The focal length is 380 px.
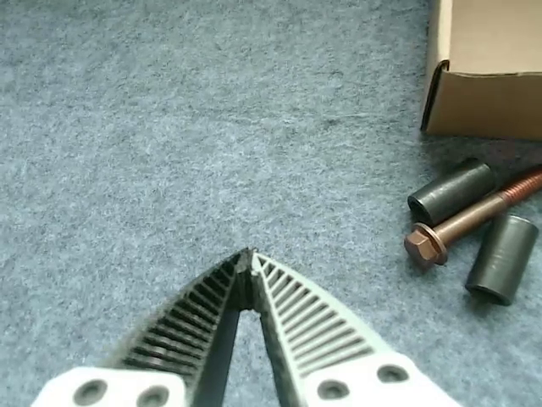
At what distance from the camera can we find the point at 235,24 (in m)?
0.261

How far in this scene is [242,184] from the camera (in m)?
0.211

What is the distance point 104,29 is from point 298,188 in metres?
0.209

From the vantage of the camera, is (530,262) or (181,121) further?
(181,121)

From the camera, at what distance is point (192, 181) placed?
22.0 cm

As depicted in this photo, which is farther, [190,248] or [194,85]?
[194,85]

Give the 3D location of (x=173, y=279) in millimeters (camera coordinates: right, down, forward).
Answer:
(-50, 39, 198)

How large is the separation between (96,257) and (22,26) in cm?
23.5

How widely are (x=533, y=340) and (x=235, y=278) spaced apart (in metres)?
0.124

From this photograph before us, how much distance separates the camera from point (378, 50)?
22.5 cm

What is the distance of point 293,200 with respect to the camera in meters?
0.200

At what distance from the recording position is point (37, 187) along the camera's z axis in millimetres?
244

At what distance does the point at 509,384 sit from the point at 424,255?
0.189 feet

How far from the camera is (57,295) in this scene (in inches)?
8.27

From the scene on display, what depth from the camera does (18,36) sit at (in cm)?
31.6

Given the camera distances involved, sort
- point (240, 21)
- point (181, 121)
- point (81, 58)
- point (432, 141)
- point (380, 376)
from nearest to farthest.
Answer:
point (380, 376) → point (432, 141) → point (181, 121) → point (240, 21) → point (81, 58)

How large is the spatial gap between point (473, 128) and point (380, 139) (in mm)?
43

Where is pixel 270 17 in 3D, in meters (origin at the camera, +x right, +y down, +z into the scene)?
(0.000, -0.124, 0.257)

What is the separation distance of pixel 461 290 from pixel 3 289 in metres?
0.242

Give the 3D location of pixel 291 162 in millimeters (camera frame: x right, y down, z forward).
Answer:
(12, -22, 209)

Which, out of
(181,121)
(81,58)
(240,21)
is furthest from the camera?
(81,58)

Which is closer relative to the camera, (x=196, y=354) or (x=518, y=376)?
(x=196, y=354)

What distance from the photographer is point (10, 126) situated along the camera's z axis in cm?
27.3
